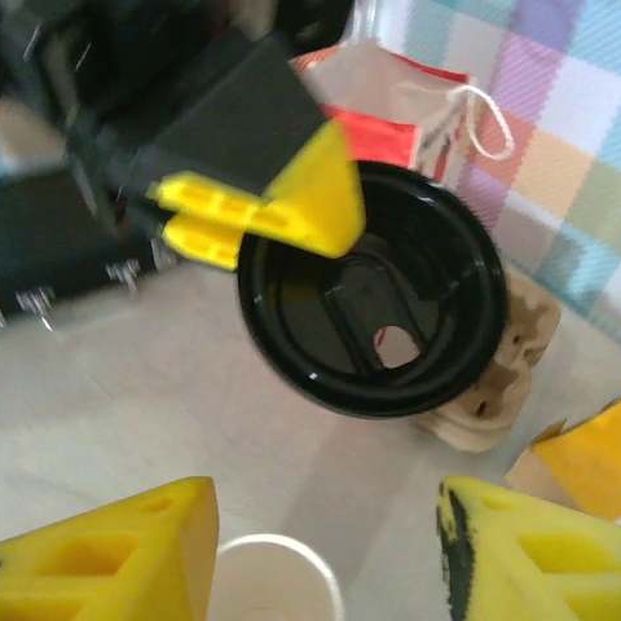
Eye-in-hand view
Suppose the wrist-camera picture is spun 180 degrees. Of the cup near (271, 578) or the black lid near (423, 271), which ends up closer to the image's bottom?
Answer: the black lid
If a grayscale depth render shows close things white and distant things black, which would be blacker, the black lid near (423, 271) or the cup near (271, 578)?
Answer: the cup
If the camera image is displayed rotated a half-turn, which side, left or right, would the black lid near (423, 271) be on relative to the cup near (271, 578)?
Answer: left
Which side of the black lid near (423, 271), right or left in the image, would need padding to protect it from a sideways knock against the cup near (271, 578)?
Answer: left
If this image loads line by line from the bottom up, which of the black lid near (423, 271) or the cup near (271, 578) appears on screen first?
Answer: the cup
